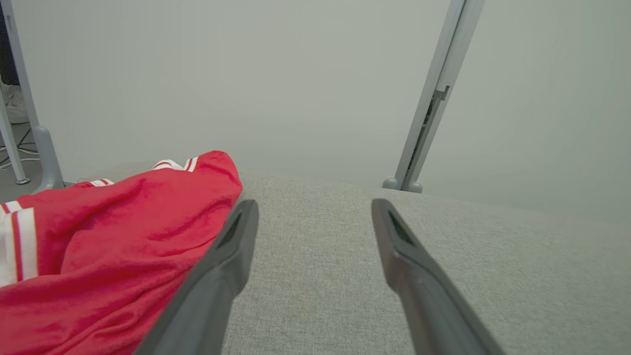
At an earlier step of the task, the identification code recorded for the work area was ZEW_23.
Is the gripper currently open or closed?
The gripper is open.
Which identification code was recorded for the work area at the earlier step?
The identification code recorded for the work area was ZEW_23.
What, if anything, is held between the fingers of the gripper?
Nothing
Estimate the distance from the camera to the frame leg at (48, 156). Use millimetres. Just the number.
775
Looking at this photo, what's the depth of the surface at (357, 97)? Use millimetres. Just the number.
694
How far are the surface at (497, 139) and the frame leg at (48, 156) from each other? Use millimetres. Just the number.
1210
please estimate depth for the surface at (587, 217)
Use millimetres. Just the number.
847
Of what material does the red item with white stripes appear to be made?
It appears to be made of soft fabric.
